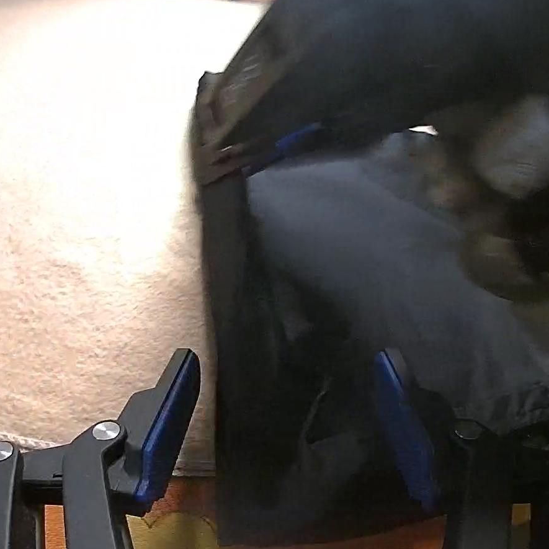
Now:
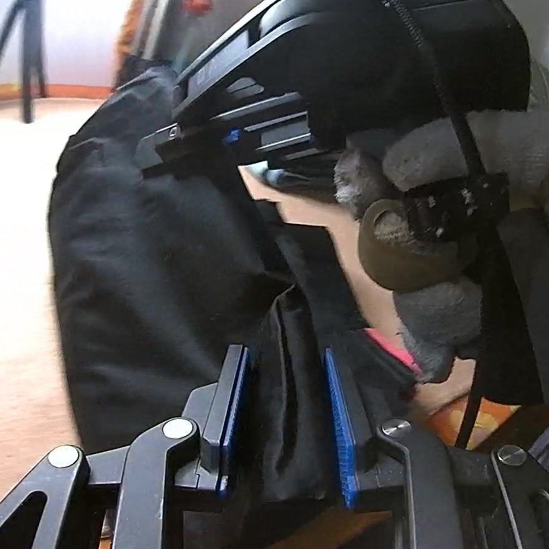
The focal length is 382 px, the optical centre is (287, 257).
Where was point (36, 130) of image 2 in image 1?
hidden
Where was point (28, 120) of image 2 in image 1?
hidden
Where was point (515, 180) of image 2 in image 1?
moved
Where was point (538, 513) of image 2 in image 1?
on the gripper
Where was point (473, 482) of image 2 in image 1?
on the gripper
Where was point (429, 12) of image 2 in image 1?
moved
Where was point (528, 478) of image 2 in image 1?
on the gripper
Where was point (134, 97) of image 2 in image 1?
hidden
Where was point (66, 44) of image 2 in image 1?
out of view
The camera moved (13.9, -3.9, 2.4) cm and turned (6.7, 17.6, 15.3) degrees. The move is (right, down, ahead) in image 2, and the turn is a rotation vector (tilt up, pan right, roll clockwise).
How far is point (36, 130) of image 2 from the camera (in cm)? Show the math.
Same point in image 1: hidden, so can't triangulate
Estimated depth: about 35.7 cm
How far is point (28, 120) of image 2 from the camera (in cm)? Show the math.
Same point in image 1: hidden, so can't triangulate
Estimated depth: about 36.3 cm
